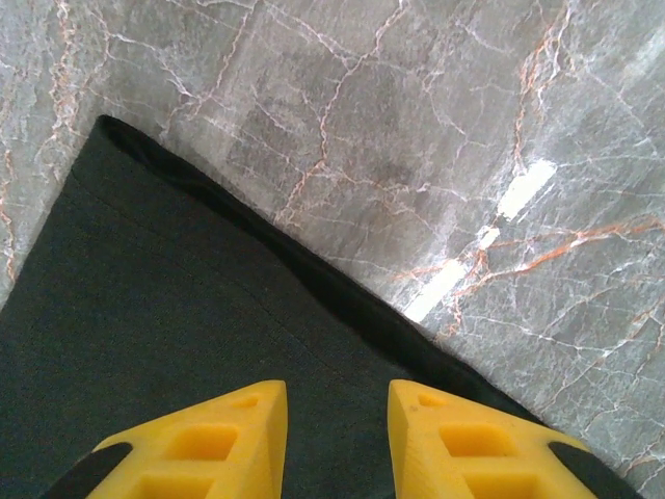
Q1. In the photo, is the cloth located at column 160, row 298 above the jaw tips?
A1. yes

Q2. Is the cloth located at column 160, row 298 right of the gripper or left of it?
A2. left

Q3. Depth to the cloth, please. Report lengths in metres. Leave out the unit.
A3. 0.131

